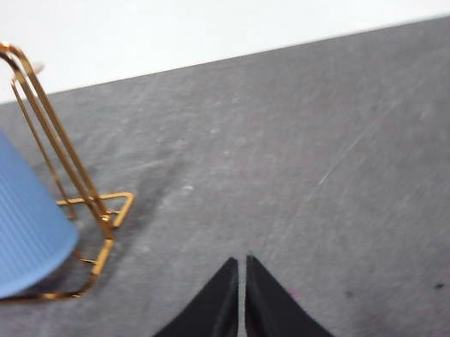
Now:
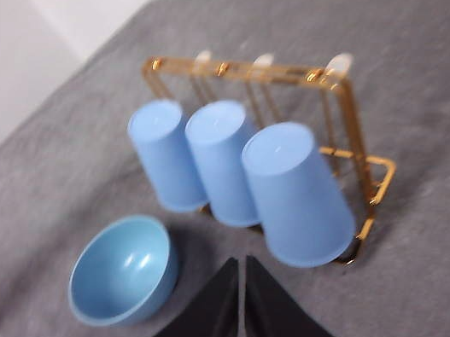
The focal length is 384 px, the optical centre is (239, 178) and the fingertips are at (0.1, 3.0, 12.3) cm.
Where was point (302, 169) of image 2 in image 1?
out of view
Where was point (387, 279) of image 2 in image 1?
[127, 290]
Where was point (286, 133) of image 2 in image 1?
out of view
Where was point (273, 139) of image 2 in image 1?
out of view
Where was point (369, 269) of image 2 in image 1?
[108, 289]
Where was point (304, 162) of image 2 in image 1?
out of view
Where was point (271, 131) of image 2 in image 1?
out of view
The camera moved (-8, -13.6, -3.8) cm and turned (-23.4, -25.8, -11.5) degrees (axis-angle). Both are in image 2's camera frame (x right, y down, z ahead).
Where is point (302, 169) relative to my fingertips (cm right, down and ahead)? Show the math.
Same point in image 1: out of view, so can't triangulate
Estimated depth: about 27.5 cm
Right of the camera = (x - centre x) * depth / focal length = (302 - 239) * 27.5 / 384 = 4.5 cm
Down from the camera = (y - centre y) * depth / focal length = (169 - 178) * 27.5 / 384 = -0.6 cm
Offset = (right, down, depth) - fingertips = (4.5, -0.6, 27.5) - (0.1, 3.0, 12.3) = (4.4, -3.6, 15.2) cm
If I closed now, would that point be between the fingertips? no
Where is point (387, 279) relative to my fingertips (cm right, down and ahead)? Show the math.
Same point in image 1: (127, 290)
Lens distortion: small
Without the rotation = (127, 290) rotated by (23.4, 25.8, 11.5) degrees = (302, 121)
Disparity in y = 121 - 279 = -158 px
Pixels from centre = 121 - 178 = -57 px
Depth = (focal length * move down - pixels from centre * move ahead) / disparity = (384 * (-13.6) - (-57) * (-3.8)) / (-158) = (-5222.4 - 216.6) / (-158) = -5439 / (-158) = 34.4 cm
Right of the camera: about 13.1 cm
Down from the camera: about 9.0 cm
Offset = (right, down, depth) - fingertips = (13.1, 9.0, 34.4) - (0.1, 3.0, 12.3) = (13.0, 6.0, 22.1) cm
If I closed now, would that point be between the fingertips? no
